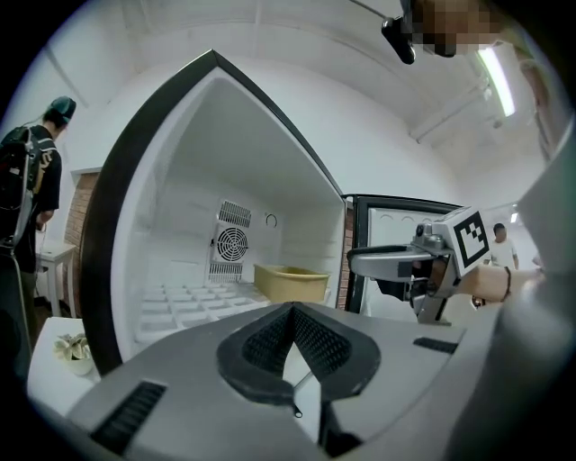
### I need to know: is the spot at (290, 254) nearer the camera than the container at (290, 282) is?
no

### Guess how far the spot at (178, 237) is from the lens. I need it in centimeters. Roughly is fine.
approx. 22 cm

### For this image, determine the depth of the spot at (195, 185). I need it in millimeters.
approx. 245 mm

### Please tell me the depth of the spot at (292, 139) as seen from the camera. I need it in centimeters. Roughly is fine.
approx. 17 cm

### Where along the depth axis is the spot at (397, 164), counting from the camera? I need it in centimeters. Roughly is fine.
approx. 69 cm

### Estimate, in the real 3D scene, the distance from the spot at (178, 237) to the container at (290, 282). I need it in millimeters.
approx. 226 mm

